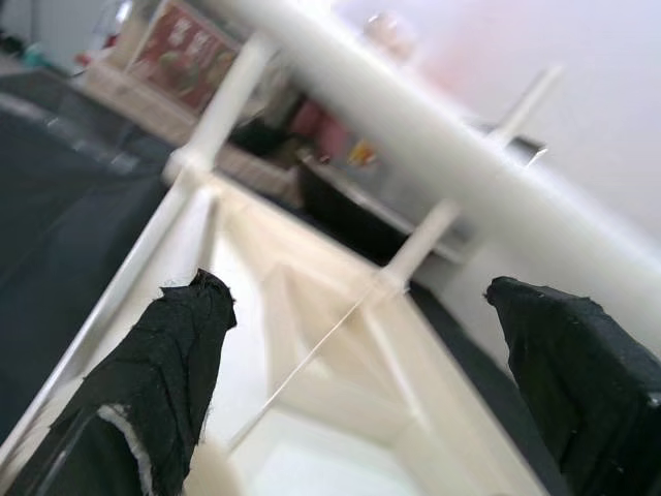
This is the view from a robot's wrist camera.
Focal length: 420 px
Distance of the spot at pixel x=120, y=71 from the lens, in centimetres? It's 86.2 cm away.
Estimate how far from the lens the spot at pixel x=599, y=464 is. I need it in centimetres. Somewhere near 6.6 cm.
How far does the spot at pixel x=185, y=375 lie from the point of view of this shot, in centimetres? The depth is 7.2 cm.
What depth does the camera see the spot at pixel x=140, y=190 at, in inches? I'd estimate 16.9 in.
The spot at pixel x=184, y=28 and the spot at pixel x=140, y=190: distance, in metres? About 0.604 m.
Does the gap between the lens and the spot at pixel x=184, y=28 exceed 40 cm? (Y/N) Y
